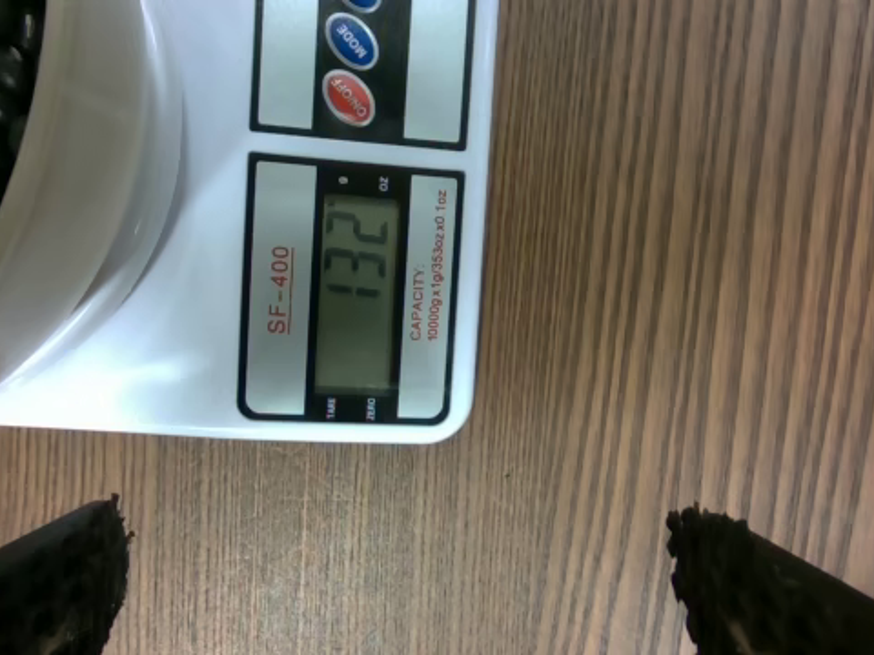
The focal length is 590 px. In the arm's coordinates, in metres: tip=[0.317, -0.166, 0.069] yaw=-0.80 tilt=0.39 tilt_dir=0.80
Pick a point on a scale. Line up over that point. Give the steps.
Scale: pixel (290, 335)
Spot straight below the gripper: (415, 438)
Error right in the image: about -0.033 m
Error up in the image: about 0.028 m
Image right, in the arm's axes = (cos(yaw), sin(yaw)) = (cos(-0.80), sin(-0.80)) = (0.697, -0.717)
Image up, in the arm's axes = (-sin(yaw), cos(yaw)) = (0.717, 0.697)
Move = error right * image right + error up * image up = -0.033 * (0.697, -0.717) + 0.028 * (0.717, 0.697) = (-0.003, 0.043) m
New position = tip + move = (0.317, -0.166) + (-0.003, 0.043) = (0.314, -0.123) m
Length of the move = sqrt((-0.003)^2 + 0.043^2) = 0.043 m
Lined up already (within 0.02 m)? 0.043 >= 0.02, so no
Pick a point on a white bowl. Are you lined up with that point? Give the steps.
White bowl: pixel (79, 224)
Spot straight below the gripper: (415, 438)
Error right in the image: about -0.051 m
Error up in the image: about 0.049 m
Image right, in the arm's axes = (cos(yaw), sin(yaw)) = (cos(-0.80), sin(-0.80)) = (0.697, -0.717)
Image up, in the arm's axes = (-sin(yaw), cos(yaw)) = (0.717, 0.697)
Move = error right * image right + error up * image up = -0.051 * (0.697, -0.717) + 0.049 * (0.717, 0.697) = (0.000, 0.071) m
New position = tip + move = (0.317, -0.166) + (0.000, 0.071) = (0.317, -0.095) m
Length of the move = sqrt(0.000^2 + 0.071^2) = 0.071 m
Lined up (within 0.02 m)? 0.071 >= 0.02, so no
